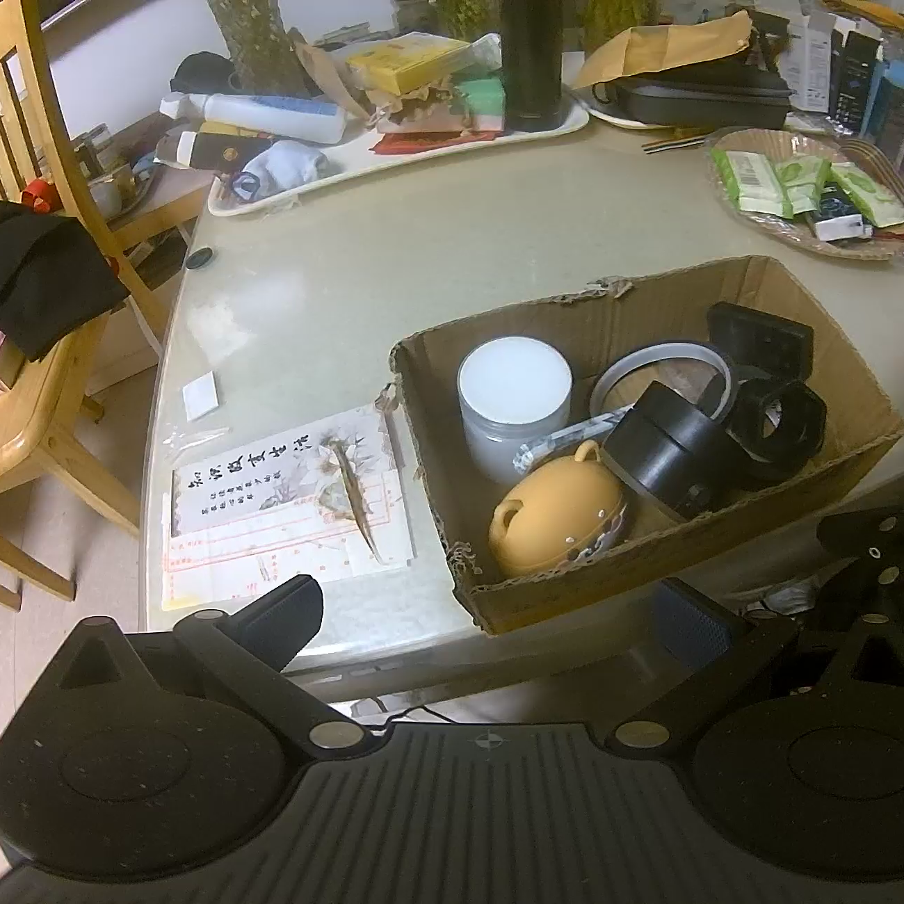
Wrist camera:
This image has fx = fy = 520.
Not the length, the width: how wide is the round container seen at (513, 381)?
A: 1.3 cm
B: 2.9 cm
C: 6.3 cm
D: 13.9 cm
C: 6.3 cm

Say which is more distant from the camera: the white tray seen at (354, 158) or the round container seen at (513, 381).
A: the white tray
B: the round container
A: the white tray

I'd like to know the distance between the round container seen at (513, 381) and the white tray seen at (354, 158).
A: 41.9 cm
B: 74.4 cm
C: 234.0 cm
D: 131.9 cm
A: 41.9 cm

